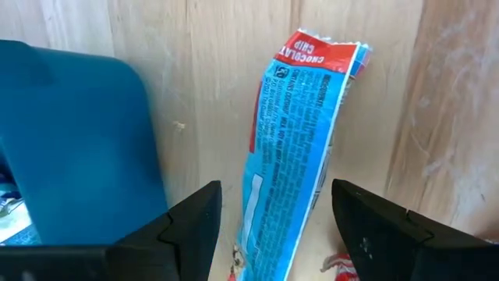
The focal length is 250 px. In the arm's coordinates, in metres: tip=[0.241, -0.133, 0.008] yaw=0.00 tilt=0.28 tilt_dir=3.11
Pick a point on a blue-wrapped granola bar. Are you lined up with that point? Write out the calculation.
Blue-wrapped granola bar: at (292, 156)
Spot straight below the gripper: (275, 187)
Error right in the image ~ 0.007 m
Error up in the image ~ 0.016 m
Image right, in the arm's axes = (cos(yaw), sin(yaw)) = (cos(0.00), sin(0.00)) = (1.000, 0.000)
Image up, in the arm's axes = (-sin(yaw), cos(yaw)) = (0.000, 1.000)
Move = error right * image right + error up * image up = 0.007 * (1.000, 0.000) + 0.016 * (0.000, 1.000) = (0.007, 0.016) m
Target = tip + move = (0.241, -0.133) + (0.007, 0.016) = (0.248, -0.117) m
Length of the move = sqrt(0.007**2 + 0.016**2) = 0.017 m
Lined up (within 0.02 m)? 0.017 < 0.02, so yes
